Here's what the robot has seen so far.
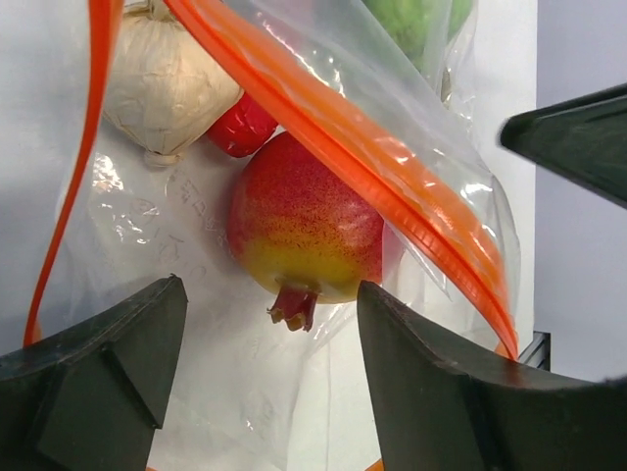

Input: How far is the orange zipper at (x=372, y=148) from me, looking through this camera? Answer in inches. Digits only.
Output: 4.6
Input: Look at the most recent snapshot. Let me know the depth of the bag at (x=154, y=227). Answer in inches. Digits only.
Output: 6.3
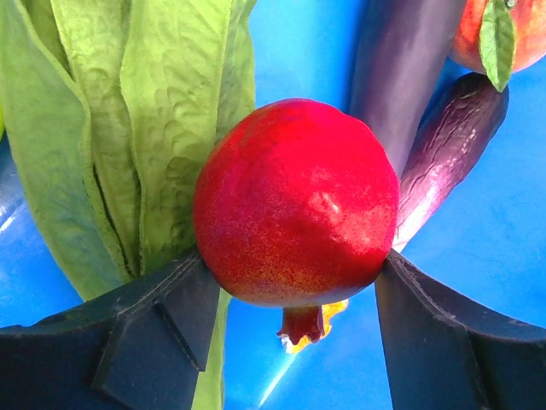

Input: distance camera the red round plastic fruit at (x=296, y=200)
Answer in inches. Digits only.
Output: 4.3
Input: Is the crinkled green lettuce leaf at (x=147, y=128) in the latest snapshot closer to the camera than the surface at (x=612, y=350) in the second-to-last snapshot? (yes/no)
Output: yes
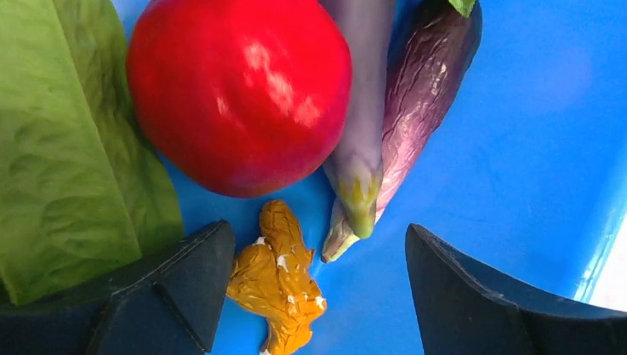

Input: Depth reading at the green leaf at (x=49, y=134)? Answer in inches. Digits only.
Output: 3.5
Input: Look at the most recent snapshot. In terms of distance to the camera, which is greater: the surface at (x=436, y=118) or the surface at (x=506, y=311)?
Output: surface at (x=436, y=118)
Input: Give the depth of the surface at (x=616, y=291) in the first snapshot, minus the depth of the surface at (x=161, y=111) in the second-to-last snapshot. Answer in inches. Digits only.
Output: 16.2
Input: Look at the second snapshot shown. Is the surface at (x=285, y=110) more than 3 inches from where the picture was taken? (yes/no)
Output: yes
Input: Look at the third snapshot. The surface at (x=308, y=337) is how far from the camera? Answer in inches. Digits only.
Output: 8.0
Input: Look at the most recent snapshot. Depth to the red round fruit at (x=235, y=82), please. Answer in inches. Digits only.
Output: 4.0
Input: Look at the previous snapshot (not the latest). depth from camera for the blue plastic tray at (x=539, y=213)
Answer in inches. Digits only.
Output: 7.6
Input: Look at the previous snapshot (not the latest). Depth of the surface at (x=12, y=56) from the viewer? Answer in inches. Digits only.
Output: 5.1
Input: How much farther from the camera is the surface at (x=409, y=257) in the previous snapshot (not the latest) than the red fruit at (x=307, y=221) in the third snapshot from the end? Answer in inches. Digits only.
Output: 3.4
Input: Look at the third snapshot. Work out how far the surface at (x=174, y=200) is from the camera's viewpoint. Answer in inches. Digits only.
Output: 5.6
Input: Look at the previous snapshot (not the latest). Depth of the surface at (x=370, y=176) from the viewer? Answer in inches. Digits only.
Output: 4.5
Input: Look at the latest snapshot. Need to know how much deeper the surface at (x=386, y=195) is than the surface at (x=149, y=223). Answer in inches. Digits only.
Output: 2.8
